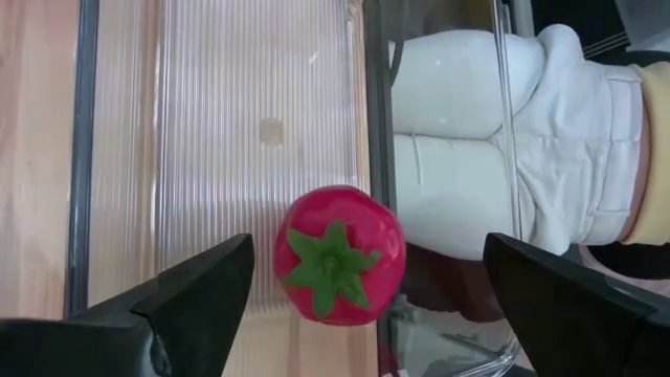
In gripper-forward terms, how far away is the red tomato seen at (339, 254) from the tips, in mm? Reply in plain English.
27 mm more.
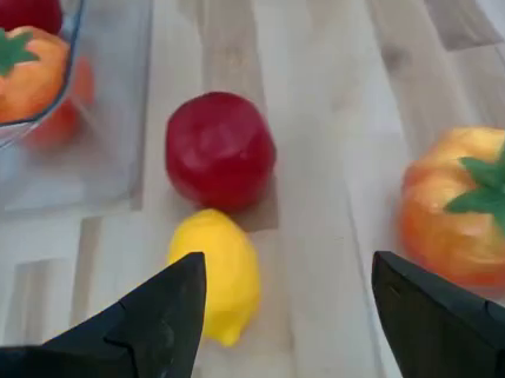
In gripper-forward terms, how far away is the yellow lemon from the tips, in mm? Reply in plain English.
71 mm more.
